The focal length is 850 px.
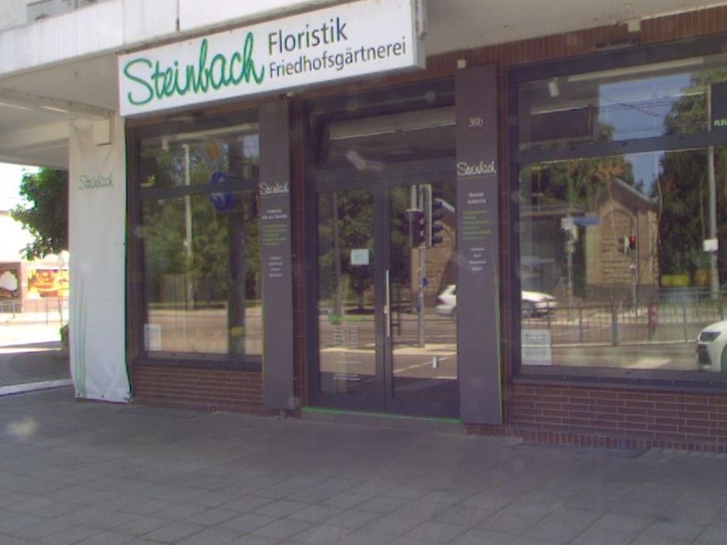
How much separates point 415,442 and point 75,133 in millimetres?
5957

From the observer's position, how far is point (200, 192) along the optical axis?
9.60 m

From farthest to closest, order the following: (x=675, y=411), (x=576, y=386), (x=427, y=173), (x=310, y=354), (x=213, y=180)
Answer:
1. (x=213, y=180)
2. (x=310, y=354)
3. (x=427, y=173)
4. (x=576, y=386)
5. (x=675, y=411)

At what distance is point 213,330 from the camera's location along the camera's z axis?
34.1 feet

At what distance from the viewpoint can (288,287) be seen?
8.57 m

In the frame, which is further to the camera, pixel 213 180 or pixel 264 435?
pixel 213 180

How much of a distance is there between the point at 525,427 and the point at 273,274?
3020 mm

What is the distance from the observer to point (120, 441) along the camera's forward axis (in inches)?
316

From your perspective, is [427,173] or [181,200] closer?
[427,173]

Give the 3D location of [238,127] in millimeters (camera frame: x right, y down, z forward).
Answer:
(-1338, -1513, 9511)

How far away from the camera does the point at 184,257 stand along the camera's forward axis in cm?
1016

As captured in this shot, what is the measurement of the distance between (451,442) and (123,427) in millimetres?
3500

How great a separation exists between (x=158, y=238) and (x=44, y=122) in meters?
2.03

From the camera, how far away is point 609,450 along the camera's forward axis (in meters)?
6.60

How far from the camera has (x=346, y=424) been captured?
8206 millimetres

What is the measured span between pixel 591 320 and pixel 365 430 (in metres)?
2.28

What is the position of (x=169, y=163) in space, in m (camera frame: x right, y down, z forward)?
(-2.34, -1.27, 10.71)

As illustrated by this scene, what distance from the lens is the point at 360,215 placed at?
13755 mm

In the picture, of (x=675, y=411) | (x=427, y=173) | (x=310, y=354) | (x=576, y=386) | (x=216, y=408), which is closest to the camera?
(x=675, y=411)

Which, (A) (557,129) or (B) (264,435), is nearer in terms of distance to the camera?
(B) (264,435)

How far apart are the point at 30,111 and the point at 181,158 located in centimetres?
171

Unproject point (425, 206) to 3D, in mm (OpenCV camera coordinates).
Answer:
(1138, -1126, 15291)

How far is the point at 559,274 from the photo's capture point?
759cm
